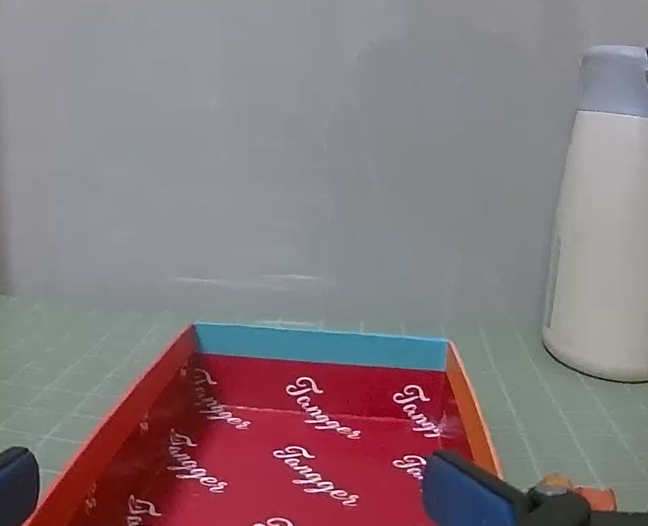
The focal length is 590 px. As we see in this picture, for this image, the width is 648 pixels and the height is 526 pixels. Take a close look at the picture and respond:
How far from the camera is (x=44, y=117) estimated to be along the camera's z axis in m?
0.601

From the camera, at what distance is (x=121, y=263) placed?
627 millimetres

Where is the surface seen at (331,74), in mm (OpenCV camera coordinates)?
(11, -185, 565)

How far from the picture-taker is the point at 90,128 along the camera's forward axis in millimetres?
599

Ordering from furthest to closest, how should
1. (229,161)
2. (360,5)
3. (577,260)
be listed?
(229,161), (360,5), (577,260)

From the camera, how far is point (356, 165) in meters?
0.582

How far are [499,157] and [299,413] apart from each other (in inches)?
13.29

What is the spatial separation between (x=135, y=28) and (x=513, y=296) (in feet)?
1.575

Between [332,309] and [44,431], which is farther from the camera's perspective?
[332,309]

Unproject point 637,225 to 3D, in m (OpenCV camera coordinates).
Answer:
(0.240, -0.032, 0.407)

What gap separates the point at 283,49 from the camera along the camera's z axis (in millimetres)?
564

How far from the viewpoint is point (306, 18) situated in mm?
556

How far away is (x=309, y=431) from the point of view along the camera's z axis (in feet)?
1.154

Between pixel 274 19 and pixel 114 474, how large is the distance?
0.466m

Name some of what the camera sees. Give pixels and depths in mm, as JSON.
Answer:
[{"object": "grey lid", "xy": [617, 82], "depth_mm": 408}, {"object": "red-lined box", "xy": [170, 403], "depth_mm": 321}]

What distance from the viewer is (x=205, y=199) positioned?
23.77 inches

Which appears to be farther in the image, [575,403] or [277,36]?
[277,36]

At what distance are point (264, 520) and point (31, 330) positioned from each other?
1.139 ft
